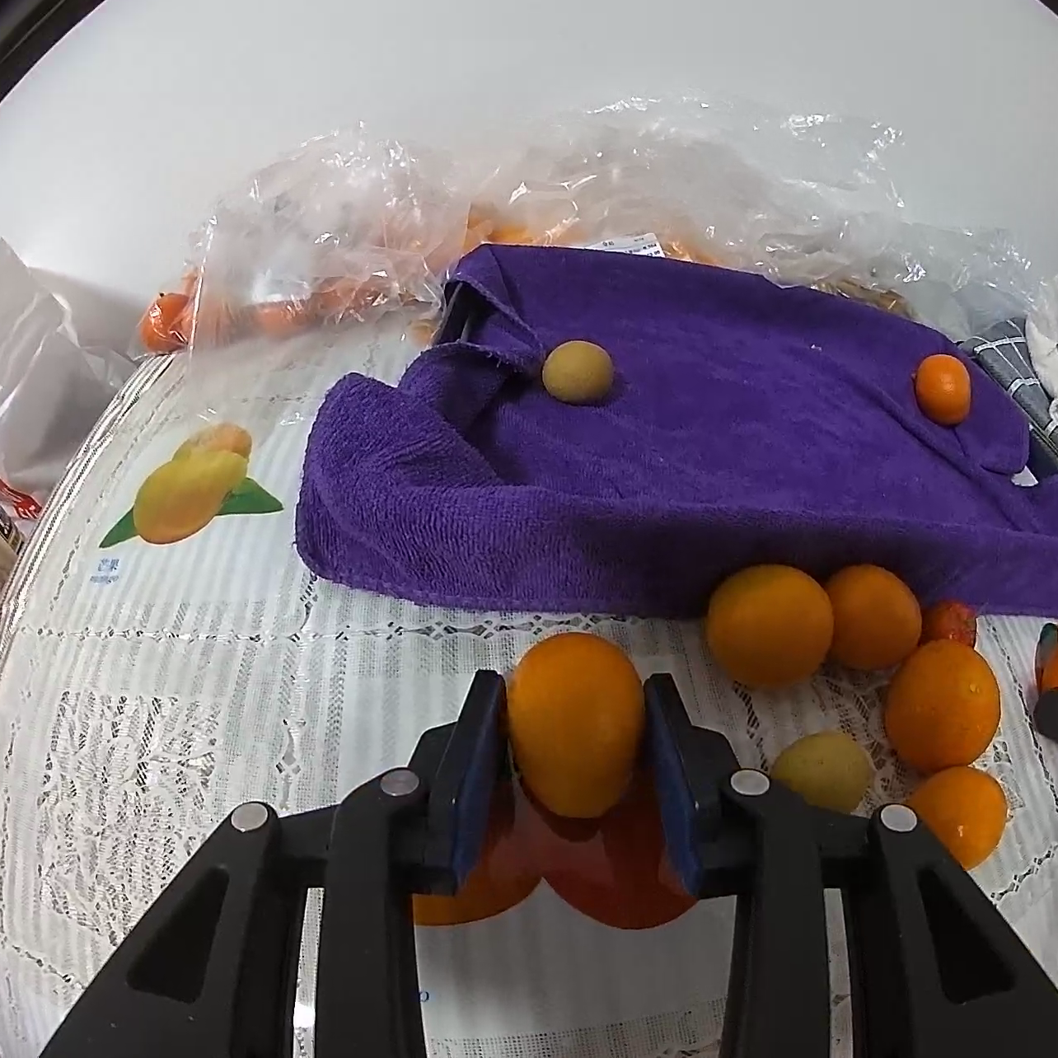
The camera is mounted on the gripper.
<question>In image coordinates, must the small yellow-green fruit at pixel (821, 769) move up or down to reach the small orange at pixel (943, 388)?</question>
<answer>up</answer>
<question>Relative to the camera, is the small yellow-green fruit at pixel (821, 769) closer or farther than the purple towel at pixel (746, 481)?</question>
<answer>closer</answer>
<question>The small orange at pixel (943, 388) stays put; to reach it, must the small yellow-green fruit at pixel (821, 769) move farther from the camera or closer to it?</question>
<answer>farther</answer>
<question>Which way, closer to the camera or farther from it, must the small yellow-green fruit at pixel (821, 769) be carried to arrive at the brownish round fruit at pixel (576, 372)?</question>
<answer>farther</answer>
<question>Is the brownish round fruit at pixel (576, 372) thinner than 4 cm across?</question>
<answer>yes</answer>
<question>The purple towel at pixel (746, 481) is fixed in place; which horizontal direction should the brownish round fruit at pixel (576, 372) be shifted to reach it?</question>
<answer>right</answer>
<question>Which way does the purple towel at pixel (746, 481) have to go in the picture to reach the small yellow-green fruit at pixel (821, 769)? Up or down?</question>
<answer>down</answer>
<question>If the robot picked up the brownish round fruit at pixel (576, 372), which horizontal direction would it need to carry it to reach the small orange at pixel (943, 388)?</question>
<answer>right</answer>
